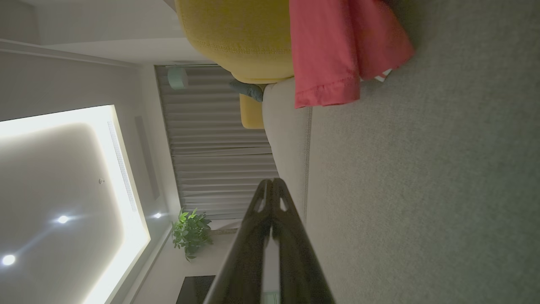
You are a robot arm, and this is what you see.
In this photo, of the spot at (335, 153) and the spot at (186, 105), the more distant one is the spot at (186, 105).
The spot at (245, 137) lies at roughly 3.990 meters from the camera.
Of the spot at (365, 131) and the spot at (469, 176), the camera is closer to the spot at (469, 176).
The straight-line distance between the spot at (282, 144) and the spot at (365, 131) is 0.742 meters.
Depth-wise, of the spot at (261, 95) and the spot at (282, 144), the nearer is the spot at (282, 144).
